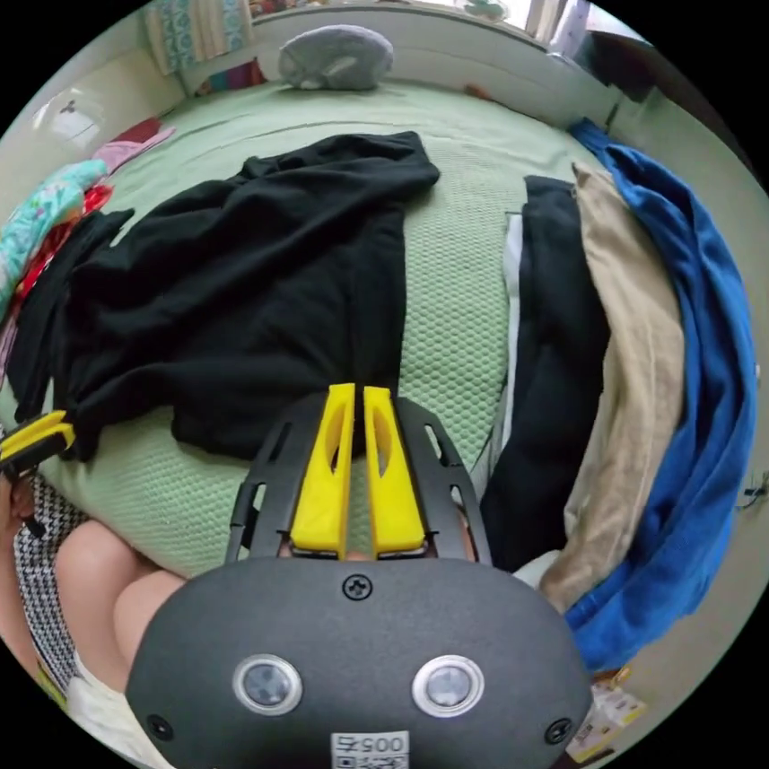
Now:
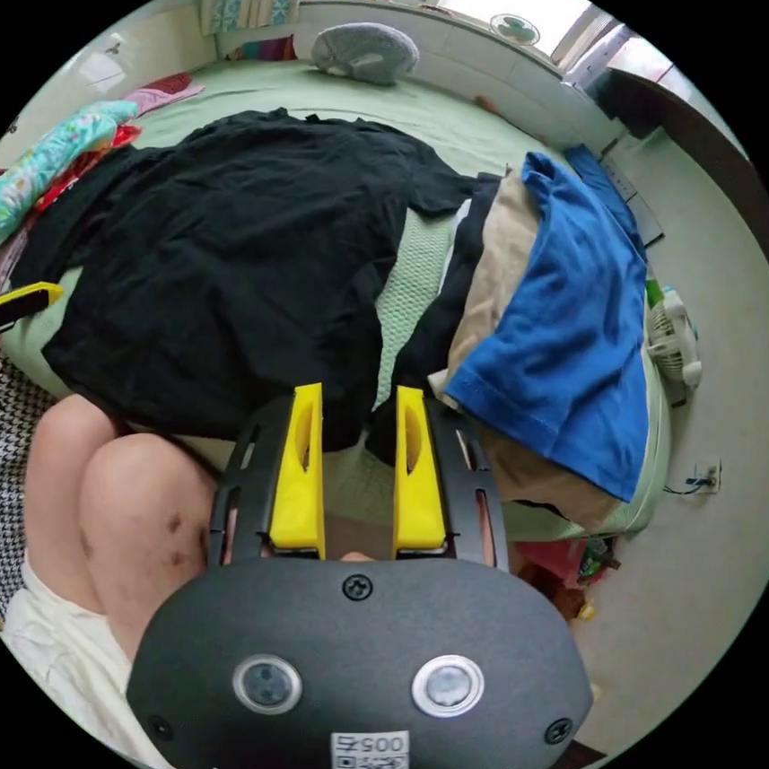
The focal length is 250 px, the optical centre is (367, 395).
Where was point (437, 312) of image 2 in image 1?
[521, 465]
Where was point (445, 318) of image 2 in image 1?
[534, 477]
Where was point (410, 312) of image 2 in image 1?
[468, 425]
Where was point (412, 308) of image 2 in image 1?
[470, 416]
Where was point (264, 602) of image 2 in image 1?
on the gripper
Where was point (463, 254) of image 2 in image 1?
[542, 326]
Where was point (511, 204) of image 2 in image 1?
[618, 245]
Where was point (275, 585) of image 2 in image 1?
on the gripper
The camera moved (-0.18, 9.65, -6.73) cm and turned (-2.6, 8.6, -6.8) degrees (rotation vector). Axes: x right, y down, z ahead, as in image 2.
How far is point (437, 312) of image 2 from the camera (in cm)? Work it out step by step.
Same point in image 1: (521, 465)
Lens distortion: too large to triangulate
Depth by eye ≈ 17.8 cm
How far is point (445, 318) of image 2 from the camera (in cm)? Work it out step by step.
Same point in image 1: (534, 477)
Lens distortion: too large to triangulate
Depth by eye ≈ 17.3 cm
